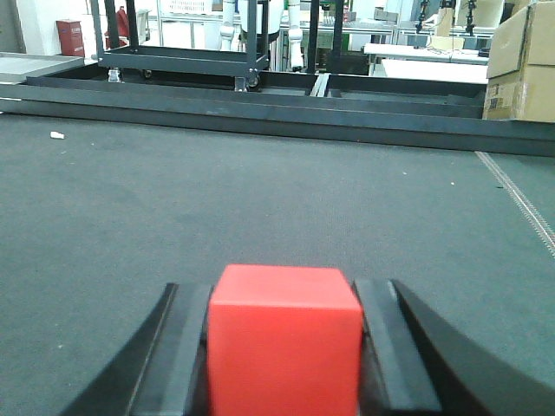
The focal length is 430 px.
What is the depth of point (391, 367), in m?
0.080
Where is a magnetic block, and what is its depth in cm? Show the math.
Location: (286, 324)
Edge pixels: (208, 340), (361, 340)
Apparent span = 361 − 208 = 153 px
True span ≈ 3.2 cm
Depth = focal length × true span / apparent span = 430 × 3.2 / 153 = 9.0 cm
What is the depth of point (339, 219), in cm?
71.0
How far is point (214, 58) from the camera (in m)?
1.837
